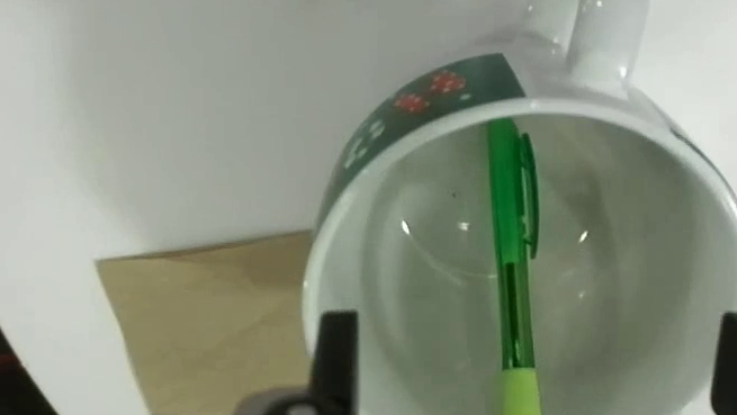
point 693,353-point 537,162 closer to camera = point 693,353
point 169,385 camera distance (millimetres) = 329
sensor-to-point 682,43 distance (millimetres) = 274
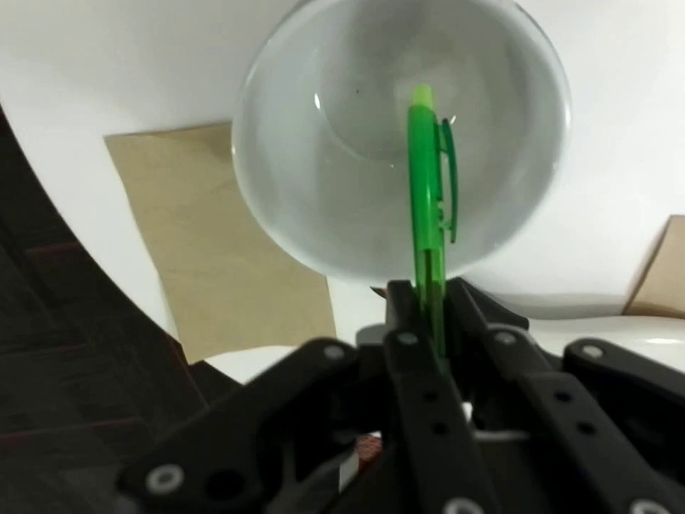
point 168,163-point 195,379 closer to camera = point 168,163
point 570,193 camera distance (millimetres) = 292
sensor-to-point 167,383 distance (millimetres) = 1463
